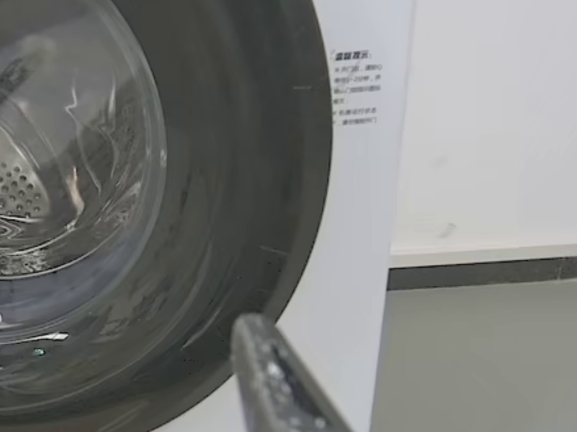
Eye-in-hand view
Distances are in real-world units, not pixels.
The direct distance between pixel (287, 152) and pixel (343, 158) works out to 69 mm.
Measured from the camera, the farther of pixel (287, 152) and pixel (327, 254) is pixel (327, 254).
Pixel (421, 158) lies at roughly 1131 mm from the camera.
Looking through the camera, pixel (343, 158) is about 468 mm away.
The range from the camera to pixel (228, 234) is 436 mm.
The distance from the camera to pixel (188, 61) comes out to 394 mm.
